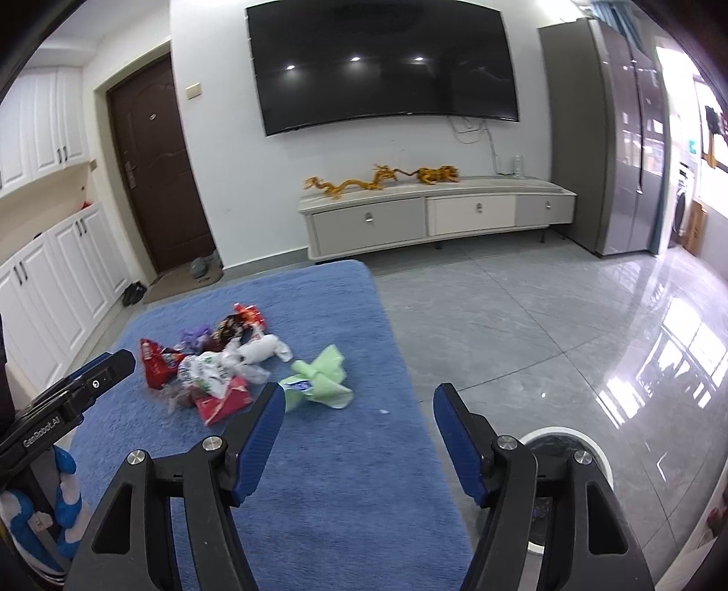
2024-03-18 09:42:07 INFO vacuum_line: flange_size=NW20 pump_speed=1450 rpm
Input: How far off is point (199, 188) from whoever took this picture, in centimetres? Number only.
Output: 133
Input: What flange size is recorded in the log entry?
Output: The flange size is NW20.
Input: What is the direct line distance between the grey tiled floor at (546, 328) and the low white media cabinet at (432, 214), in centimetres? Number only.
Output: 82
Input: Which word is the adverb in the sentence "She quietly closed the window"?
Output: The adverb in the sentence is "quietly".
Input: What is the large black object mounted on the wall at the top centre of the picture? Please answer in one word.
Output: Television
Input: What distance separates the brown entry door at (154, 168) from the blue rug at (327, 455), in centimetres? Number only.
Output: 254
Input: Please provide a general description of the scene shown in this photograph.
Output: The photograph shows a bright indoor living area with a large screen on the wall, a long low cabinet, a brown door and a shiny grey floor. In the foreground, a pile of crumpled, colourful items lies on a blue surface, with a bin to the right. Dark gripper jaws are visible along the lower edge.
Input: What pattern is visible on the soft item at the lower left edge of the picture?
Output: The item has blue and white stripes.
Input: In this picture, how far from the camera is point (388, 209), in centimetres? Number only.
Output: 133
